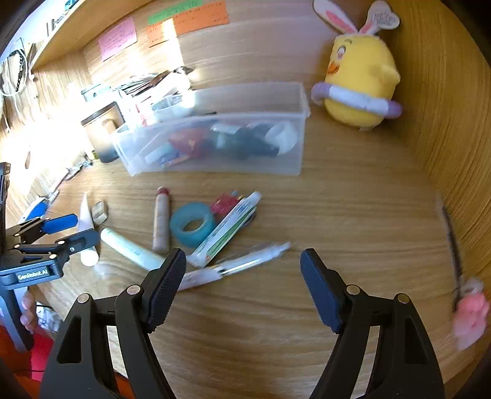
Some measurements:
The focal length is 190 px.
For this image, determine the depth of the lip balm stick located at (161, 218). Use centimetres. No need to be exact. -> 17 centimetres.
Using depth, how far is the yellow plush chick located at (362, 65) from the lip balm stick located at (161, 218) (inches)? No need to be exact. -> 13 inches.
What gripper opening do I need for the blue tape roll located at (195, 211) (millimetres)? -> 40 millimetres.
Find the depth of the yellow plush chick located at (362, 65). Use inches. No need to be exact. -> 7 inches.
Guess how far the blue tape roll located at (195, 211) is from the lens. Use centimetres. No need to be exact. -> 17 centimetres.
